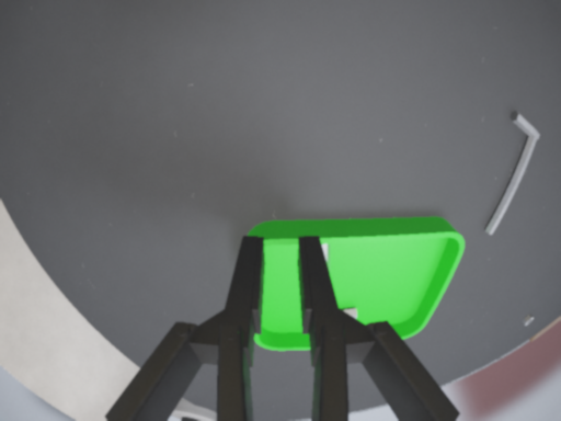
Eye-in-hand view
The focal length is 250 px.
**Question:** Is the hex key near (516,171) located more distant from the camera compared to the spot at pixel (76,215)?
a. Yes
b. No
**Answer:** b. No

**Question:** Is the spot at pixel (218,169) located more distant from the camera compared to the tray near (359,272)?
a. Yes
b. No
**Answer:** b. No

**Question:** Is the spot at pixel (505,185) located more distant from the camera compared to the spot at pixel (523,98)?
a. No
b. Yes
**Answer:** b. Yes

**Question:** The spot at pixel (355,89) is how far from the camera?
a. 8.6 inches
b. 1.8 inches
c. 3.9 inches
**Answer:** c. 3.9 inches

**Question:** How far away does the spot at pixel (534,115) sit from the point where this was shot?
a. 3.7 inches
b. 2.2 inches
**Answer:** a. 3.7 inches

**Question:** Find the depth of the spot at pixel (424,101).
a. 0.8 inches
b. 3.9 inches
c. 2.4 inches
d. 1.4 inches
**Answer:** b. 3.9 inches

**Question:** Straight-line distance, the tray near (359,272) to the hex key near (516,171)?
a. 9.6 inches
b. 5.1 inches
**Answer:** b. 5.1 inches

